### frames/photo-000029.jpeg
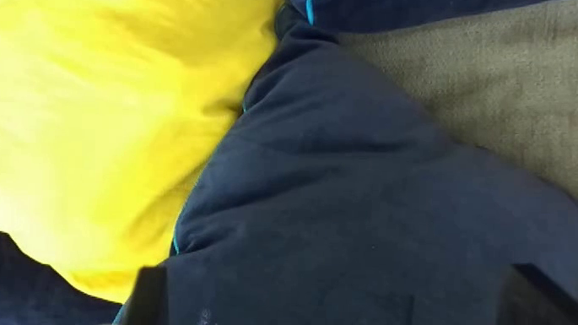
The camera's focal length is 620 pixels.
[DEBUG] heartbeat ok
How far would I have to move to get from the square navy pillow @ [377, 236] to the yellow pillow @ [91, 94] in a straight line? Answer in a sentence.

They're about 0.278 m apart.

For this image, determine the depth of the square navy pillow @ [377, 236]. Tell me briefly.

Maybe 0.495 m.

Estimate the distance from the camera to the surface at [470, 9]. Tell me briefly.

Approximately 0.596 m.

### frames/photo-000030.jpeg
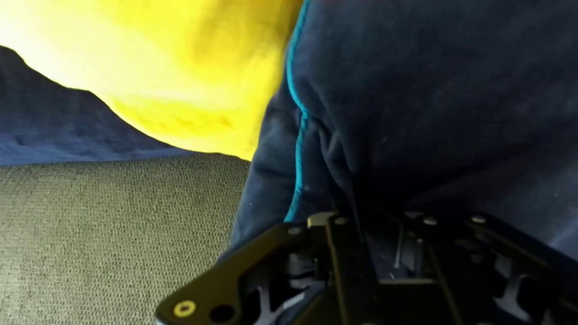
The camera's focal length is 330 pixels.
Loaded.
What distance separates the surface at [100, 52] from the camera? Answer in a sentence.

The depth is 0.176 m.

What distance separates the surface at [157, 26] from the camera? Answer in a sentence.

It's about 0.160 m away.

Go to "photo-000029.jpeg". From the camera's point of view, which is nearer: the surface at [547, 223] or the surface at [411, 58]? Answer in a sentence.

I'd say the surface at [547, 223].

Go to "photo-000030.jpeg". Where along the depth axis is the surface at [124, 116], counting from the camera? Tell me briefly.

About 0.230 m.

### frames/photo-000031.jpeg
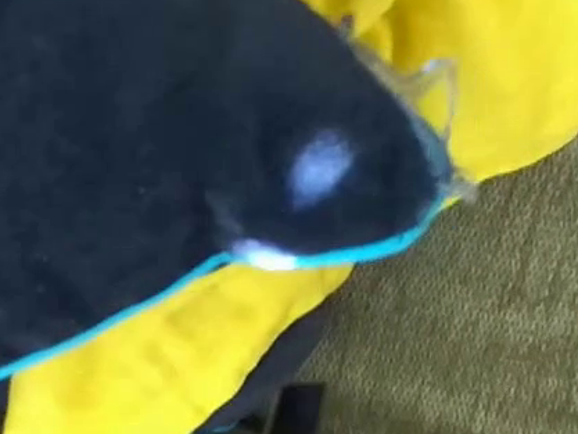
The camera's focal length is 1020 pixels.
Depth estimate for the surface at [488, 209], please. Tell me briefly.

Close to 0.470 m.

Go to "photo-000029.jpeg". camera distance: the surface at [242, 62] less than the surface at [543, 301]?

No

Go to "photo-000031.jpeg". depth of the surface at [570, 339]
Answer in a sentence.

I'd say 0.461 m.

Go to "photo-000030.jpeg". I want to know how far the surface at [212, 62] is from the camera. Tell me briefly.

Close to 0.176 m.

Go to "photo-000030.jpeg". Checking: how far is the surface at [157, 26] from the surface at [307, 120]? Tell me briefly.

Best guess: 0.090 m.

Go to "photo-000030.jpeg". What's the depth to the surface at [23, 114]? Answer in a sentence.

That's 0.269 m.

